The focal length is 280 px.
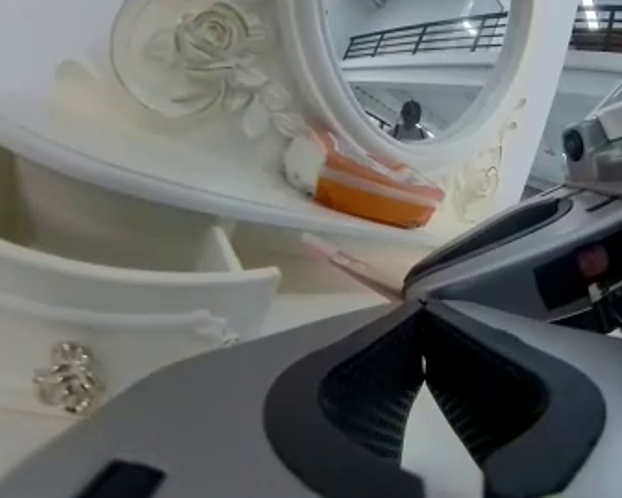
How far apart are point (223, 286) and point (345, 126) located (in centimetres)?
24.0

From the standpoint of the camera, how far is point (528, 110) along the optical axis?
44.9 cm

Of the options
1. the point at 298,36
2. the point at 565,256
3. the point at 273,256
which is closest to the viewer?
the point at 565,256

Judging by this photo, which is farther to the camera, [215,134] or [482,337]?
[215,134]

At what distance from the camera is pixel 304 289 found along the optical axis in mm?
304

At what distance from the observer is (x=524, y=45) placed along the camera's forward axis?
344mm

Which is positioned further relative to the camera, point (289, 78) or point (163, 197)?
point (289, 78)

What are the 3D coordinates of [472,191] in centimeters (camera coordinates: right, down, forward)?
(30.6, -10.0, 46.8)

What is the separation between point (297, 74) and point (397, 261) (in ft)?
1.067

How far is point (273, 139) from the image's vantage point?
0.289 meters

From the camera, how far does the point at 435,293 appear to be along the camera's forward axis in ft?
0.360

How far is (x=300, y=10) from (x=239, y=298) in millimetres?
259

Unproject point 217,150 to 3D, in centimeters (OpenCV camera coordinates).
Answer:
(-9.5, -9.0, 27.4)

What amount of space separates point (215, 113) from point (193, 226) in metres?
0.135

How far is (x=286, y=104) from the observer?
277 mm

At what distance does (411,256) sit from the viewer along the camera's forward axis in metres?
0.470

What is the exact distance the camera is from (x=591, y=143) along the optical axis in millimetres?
83

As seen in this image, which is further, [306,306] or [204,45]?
[306,306]

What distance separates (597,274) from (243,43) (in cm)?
30.7

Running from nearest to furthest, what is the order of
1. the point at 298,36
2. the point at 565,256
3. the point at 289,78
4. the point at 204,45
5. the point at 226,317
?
1. the point at 565,256
2. the point at 226,317
3. the point at 204,45
4. the point at 298,36
5. the point at 289,78

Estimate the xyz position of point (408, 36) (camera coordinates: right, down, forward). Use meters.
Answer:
(1.597, -4.041, 4.099)

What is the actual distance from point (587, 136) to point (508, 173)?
54.8 centimetres

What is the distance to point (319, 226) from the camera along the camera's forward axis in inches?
8.67
